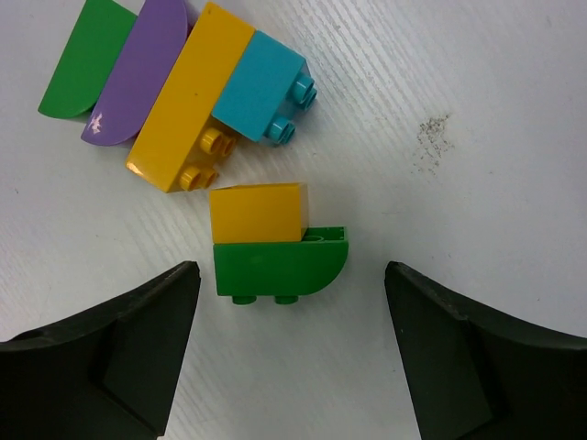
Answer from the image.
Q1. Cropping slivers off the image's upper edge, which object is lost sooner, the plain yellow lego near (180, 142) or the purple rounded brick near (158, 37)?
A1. the purple rounded brick

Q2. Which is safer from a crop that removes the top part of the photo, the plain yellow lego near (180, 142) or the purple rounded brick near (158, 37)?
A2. the plain yellow lego

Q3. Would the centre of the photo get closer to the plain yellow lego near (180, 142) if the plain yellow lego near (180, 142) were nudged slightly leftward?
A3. no

